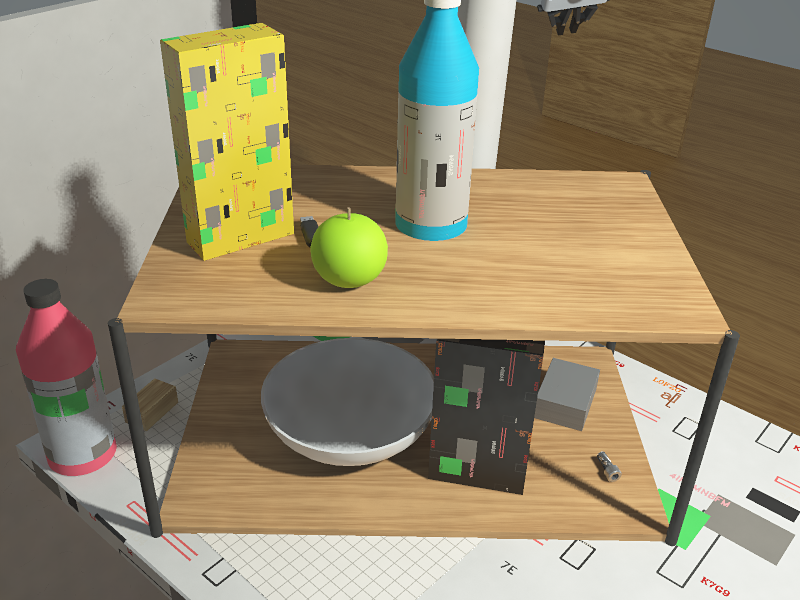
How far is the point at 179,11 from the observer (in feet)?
4.035

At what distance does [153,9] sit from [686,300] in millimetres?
852

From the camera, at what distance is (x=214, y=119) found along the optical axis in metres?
0.695

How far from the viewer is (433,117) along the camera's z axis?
2.386ft

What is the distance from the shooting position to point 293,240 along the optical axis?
2.589 ft

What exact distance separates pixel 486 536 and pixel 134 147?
0.785 m

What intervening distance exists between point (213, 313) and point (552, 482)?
391 millimetres

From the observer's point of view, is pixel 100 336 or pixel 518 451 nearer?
pixel 518 451

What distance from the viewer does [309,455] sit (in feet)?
2.748

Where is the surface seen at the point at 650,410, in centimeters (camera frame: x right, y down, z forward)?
(28.4, 12.5, 97.8)

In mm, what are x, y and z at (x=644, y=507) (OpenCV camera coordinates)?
(239, 203, 844)

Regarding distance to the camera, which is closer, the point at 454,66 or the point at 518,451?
the point at 454,66

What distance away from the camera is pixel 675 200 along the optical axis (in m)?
3.404

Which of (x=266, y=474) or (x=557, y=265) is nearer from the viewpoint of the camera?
(x=557, y=265)

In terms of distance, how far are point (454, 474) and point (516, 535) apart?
0.085m

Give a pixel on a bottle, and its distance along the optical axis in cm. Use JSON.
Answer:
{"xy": [436, 127], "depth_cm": 73.2}

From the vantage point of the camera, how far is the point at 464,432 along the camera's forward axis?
0.823 meters

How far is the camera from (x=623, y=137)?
3859mm
